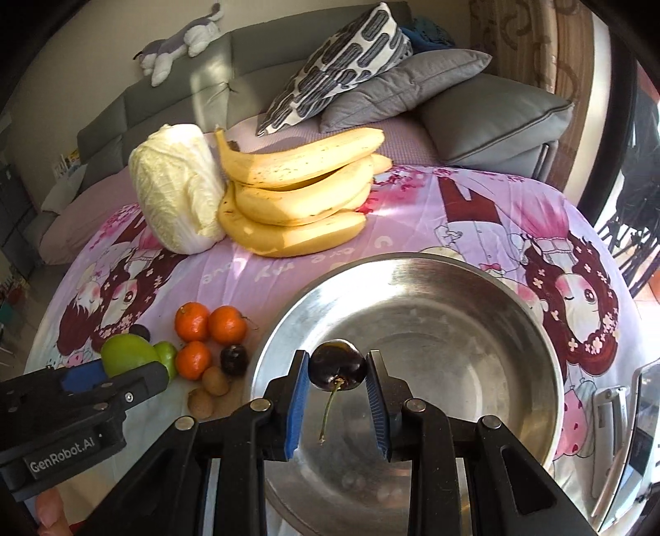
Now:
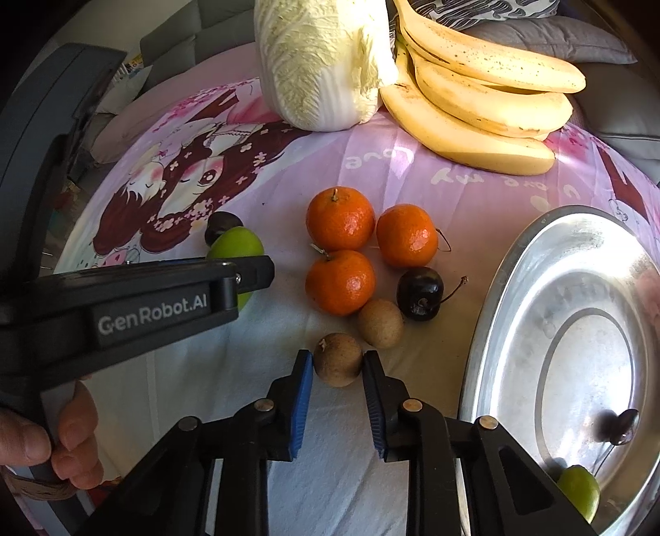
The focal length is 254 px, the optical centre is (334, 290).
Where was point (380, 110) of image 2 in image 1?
hidden
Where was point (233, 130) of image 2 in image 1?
[142, 255]
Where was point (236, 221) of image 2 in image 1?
[145, 331]
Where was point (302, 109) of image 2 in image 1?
[174, 243]
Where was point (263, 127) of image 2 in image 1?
[160, 253]
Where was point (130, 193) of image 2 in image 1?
[79, 306]
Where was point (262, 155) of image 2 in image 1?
[159, 278]
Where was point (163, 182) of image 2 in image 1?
[101, 299]
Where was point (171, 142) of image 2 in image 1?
[103, 264]
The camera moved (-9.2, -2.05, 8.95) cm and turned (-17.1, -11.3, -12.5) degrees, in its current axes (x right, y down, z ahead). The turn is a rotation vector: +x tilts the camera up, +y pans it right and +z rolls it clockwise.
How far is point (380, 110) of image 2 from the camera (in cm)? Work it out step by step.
In image 1: hidden, so can't triangulate
Estimated depth ≈ 20.5 cm
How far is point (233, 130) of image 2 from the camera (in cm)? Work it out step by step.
In image 1: (142, 255)
Lens distortion: too large to triangulate
Estimated depth ≈ 23.8 cm
